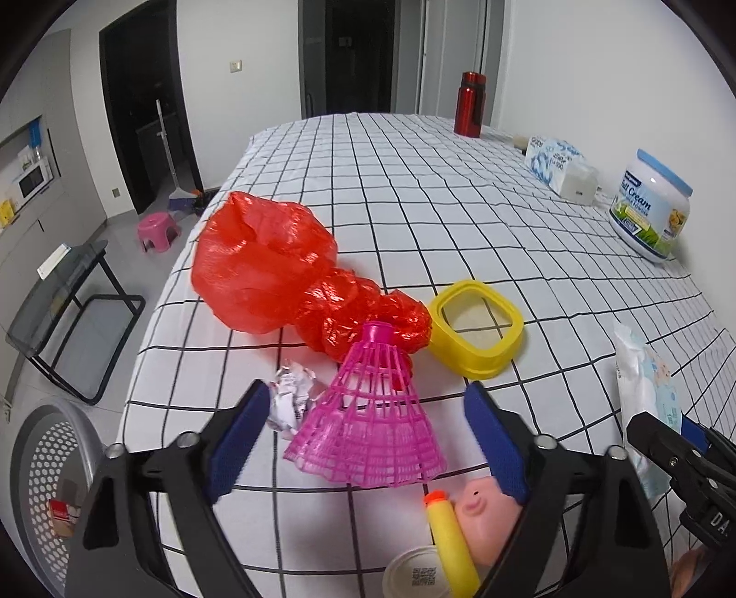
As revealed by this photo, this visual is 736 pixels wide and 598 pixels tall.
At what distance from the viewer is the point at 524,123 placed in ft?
2.511

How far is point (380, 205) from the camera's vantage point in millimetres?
309

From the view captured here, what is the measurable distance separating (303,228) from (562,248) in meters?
0.290

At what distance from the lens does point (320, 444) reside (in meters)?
0.097

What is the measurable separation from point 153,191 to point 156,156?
0.390m

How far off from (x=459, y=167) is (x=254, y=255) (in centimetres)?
40.8

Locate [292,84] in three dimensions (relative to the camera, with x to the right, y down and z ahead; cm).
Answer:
(-54.1, -157.7, 147.5)

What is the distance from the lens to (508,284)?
226mm

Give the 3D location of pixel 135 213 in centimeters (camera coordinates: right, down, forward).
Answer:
(-229.9, -92.6, 194.3)

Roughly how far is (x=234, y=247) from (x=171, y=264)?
1.737 meters

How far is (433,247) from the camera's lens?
258 millimetres

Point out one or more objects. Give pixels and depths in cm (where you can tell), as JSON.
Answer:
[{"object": "pink plastic-mesh shuttlecock", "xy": [373, 423]}, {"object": "grey perforated basket", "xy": [42, 483]}, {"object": "pink pig toy", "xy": [483, 520], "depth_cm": 9.1}, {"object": "crumpled red plastic bag", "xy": [276, 272], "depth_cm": 14.3}]

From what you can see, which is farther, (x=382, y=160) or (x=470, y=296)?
(x=382, y=160)

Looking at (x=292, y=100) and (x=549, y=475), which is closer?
(x=549, y=475)

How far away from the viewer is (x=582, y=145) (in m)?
0.521

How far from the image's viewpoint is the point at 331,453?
0.095 m

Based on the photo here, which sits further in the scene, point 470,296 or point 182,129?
point 182,129

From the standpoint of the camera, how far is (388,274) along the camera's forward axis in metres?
0.231
